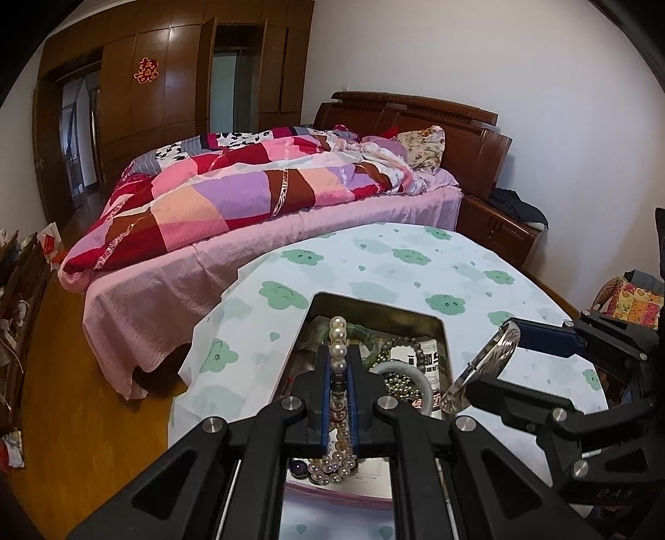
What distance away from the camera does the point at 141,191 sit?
799 mm

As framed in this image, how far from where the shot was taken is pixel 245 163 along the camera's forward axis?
36.51 inches

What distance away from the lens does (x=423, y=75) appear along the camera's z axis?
148.9 cm

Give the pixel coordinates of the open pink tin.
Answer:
[376,303]

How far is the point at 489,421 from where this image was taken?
0.21 m

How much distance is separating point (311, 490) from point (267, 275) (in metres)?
0.28

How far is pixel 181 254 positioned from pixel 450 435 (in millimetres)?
760

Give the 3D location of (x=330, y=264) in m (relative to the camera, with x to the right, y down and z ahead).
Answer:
(-0.007, -0.033, 0.394)

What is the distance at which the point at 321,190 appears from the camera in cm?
93.6

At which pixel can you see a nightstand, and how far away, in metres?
(499, 228), 1.258 metres

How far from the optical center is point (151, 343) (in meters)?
0.65

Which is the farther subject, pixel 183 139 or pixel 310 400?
pixel 183 139

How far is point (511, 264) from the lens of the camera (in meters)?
1.25

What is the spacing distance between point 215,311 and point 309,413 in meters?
0.28

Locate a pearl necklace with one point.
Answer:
(338, 339)

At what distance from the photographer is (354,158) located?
1.22 metres

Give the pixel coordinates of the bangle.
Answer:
(482, 368)

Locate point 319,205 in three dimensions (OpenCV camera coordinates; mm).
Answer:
(-59, -307, 939)

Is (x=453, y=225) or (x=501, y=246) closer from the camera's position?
(x=501, y=246)

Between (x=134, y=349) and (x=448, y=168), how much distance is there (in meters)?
1.94

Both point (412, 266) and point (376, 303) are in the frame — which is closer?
point (376, 303)
